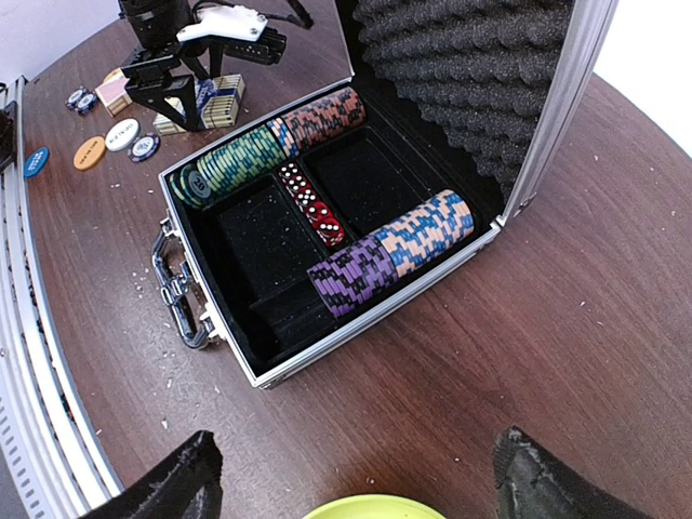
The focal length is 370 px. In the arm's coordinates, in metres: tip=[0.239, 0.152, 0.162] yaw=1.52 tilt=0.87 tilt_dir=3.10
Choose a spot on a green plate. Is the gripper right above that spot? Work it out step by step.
Green plate: pixel (359, 507)
Where the gripper would land: (359, 437)
Gap right in the picture ≈ 0.000 m
Gap up in the picture ≈ -0.045 m
Picture right, in the arm's axes = (cos(yaw), sin(yaw)) = (cos(1.52), sin(1.52)) = (0.051, 0.999)
Picture up, in the arm's axes = (-sin(yaw), cos(yaw)) = (-0.999, 0.051)
Move = gap right × picture right + gap up × picture up = 0.000 × (0.051, 0.999) + (-0.045) × (-0.999, 0.051) = (0.045, -0.002) m
New position = tip + move = (0.239, 0.152) + (0.045, -0.002) = (0.284, 0.150) m
Length of the move = √(0.045² + (-0.002)²) = 0.045 m
Lined up (within 0.02 m)? 0.045 ≥ 0.02, so no
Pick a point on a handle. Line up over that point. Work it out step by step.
Handle: pixel (174, 283)
Where the gripper would land: (359, 437)
Gap right in the picture ≈ -0.142 m
Gap up in the picture ≈ 0.108 m
Picture right, in the arm's axes = (cos(yaw), sin(yaw)) = (cos(1.52), sin(1.52)) = (0.051, 0.999)
Picture up, in the arm's axes = (-sin(yaw), cos(yaw)) = (-0.999, 0.051)
Move = gap right × picture right + gap up × picture up = -0.142 × (0.051, 0.999) + 0.108 × (-0.999, 0.051) = (-0.115, -0.136) m
New position = tip + move = (0.239, 0.152) + (-0.115, -0.136) = (0.124, 0.016) m
Length of the move = √((-0.115)² + (-0.136)²) = 0.178 m
Lined up to begin with (within 0.02 m)? 0.178 ≥ 0.02, so no
